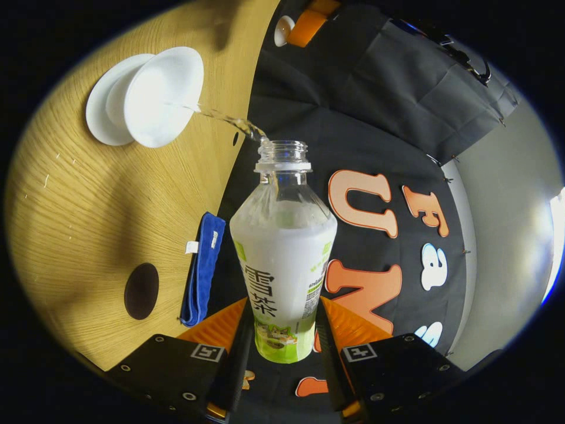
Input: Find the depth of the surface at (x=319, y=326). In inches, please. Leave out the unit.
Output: 4.1
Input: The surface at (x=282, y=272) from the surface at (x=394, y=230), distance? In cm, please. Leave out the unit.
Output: 71.2
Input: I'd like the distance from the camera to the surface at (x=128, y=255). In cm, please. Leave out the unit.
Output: 15.2
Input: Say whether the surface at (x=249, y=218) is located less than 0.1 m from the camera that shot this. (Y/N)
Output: Y.
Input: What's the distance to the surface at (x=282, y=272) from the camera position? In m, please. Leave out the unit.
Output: 0.084
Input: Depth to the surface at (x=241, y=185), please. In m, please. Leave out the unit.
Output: 0.621
